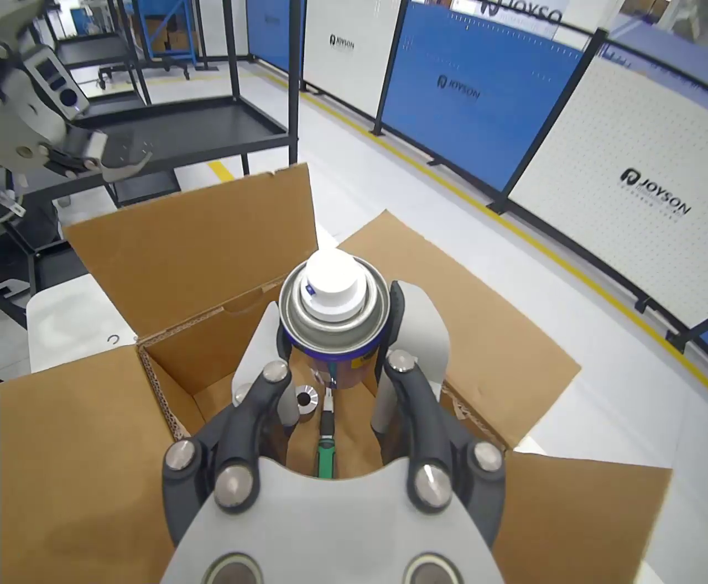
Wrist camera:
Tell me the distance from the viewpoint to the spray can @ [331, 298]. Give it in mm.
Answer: 87 millimetres
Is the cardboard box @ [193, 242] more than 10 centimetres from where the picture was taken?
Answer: yes
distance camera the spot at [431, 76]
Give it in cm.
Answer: 210.0 centimetres
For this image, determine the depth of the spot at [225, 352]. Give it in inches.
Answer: 13.8 inches
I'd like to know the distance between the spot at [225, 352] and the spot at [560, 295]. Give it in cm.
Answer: 186.6 centimetres
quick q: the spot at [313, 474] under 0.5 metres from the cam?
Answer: yes
